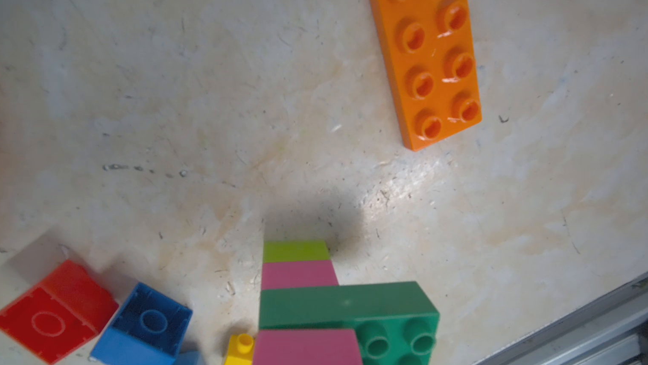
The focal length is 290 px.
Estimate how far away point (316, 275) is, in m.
0.121
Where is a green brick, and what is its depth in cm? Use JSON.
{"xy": [345, 309], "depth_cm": 9.9}
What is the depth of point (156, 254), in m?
0.139
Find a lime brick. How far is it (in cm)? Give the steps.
Position in the image: (295, 251)
Edges: (263, 252), (328, 249)
Span in the image = √((328 − 263)² + (252 − 249)²) = 65 px
True span ≈ 3.0 cm
Depth = focal length × true span ÷ span in the image = 290 × 3.0 ÷ 65 = 13.4 cm
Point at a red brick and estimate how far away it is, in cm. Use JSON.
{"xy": [54, 314], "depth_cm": 12.3}
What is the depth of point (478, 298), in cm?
16.9
